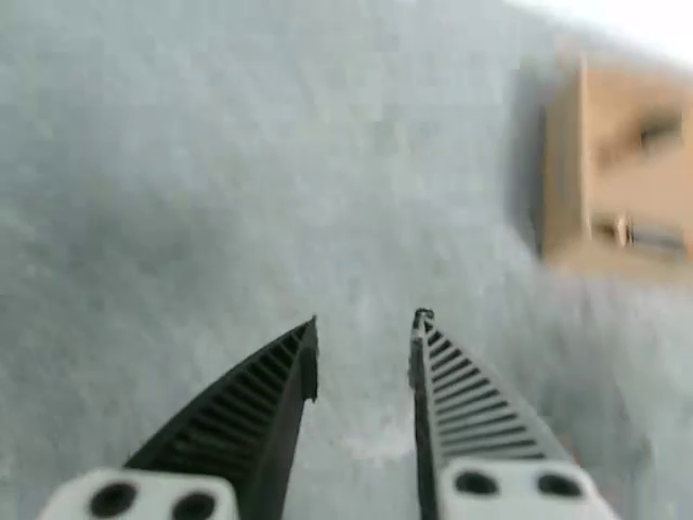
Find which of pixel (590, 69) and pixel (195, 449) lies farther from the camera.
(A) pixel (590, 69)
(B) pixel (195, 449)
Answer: (A) pixel (590, 69)
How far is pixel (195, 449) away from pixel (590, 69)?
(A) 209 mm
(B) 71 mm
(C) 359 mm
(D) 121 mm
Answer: (C) 359 mm
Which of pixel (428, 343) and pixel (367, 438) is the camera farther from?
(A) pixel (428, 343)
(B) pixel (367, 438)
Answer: (B) pixel (367, 438)
